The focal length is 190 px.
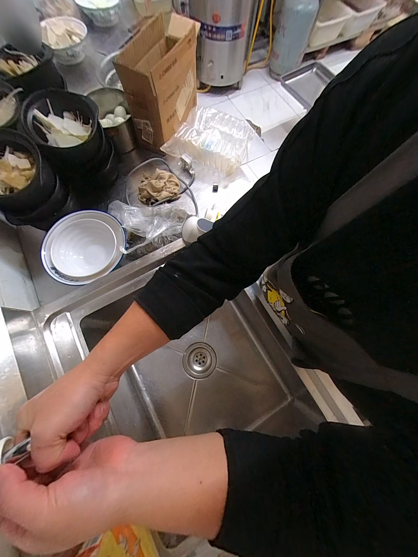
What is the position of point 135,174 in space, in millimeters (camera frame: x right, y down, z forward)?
(-262, -369, 675)

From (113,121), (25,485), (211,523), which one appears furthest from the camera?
(113,121)

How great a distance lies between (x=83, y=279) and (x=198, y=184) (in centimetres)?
48.6

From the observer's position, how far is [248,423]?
22.19 inches

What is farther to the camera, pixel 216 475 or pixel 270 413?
pixel 270 413

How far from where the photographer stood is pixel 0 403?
325 millimetres

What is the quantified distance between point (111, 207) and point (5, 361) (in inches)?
16.53

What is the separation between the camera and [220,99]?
6.380 ft

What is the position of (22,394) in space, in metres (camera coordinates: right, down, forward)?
(-0.340, 0.212, 0.346)

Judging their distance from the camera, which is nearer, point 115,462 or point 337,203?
point 337,203

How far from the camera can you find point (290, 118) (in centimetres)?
192.0

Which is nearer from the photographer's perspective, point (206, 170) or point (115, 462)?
point (115, 462)

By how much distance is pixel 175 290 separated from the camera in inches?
9.68

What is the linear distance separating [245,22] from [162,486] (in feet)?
8.99

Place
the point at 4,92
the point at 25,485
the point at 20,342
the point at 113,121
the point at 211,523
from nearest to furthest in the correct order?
the point at 25,485, the point at 211,523, the point at 20,342, the point at 4,92, the point at 113,121

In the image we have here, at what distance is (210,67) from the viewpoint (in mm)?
1754

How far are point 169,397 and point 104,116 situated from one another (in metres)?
1.00

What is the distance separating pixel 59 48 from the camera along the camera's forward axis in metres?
0.75

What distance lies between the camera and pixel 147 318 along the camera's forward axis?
242 mm

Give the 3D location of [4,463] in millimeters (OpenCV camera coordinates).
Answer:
(-189, 171, 175)

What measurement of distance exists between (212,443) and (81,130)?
0.75 m

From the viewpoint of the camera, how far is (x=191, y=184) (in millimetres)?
676

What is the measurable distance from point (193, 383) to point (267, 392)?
234 mm
